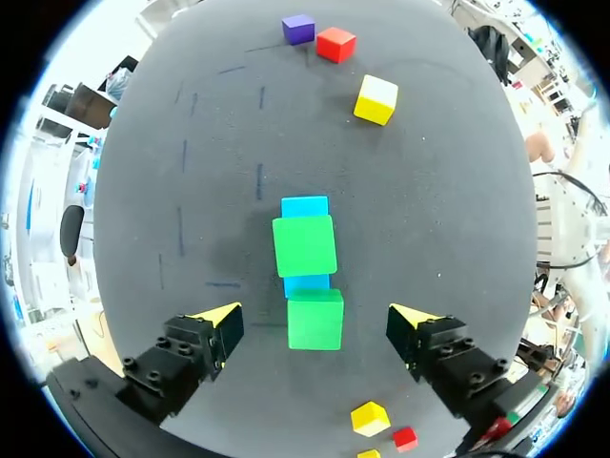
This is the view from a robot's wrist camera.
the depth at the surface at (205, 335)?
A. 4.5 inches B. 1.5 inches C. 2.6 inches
C
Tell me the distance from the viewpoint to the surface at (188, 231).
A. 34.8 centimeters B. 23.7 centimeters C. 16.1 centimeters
C
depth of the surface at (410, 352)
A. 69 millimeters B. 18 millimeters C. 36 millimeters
A
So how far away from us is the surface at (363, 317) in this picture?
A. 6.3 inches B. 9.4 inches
A
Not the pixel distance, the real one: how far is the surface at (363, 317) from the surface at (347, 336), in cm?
2.3 centimeters.
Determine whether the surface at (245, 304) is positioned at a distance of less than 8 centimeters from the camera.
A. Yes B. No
B
